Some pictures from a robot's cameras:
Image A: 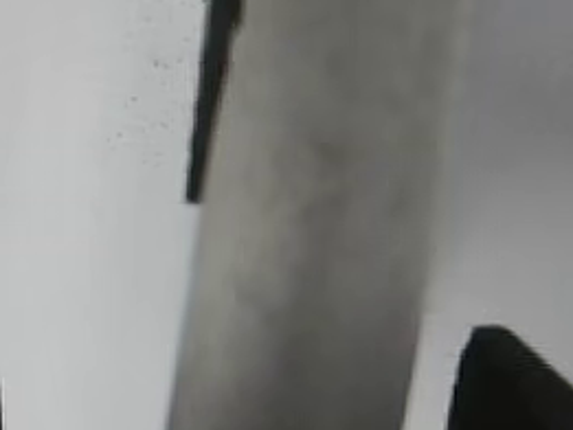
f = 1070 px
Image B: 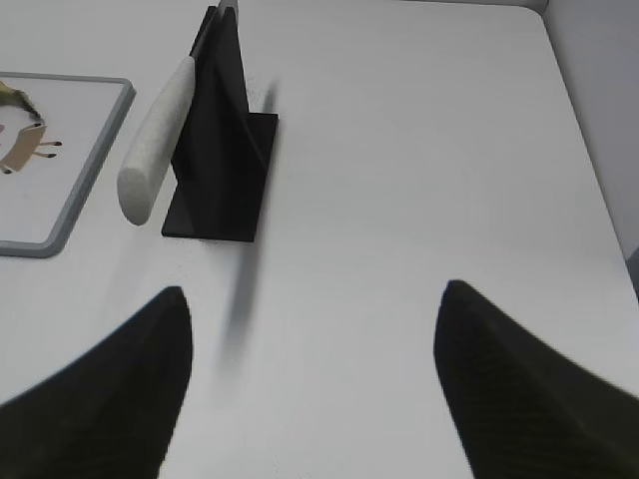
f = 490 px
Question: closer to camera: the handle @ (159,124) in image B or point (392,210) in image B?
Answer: the handle @ (159,124) in image B

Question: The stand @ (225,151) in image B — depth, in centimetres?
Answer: 40.6 centimeters

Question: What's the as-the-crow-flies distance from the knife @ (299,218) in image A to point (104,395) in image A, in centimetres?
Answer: 19.1 centimeters

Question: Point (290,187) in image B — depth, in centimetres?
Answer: 45.0 centimeters

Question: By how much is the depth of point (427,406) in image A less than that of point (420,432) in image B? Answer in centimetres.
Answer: 6.7 centimeters

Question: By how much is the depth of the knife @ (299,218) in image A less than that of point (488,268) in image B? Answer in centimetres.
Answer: 32.8 centimeters

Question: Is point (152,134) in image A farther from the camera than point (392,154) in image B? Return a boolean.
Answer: false

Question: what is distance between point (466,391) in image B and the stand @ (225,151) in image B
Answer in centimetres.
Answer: 33.8 centimeters

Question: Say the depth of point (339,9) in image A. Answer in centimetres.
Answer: 6.9 centimeters

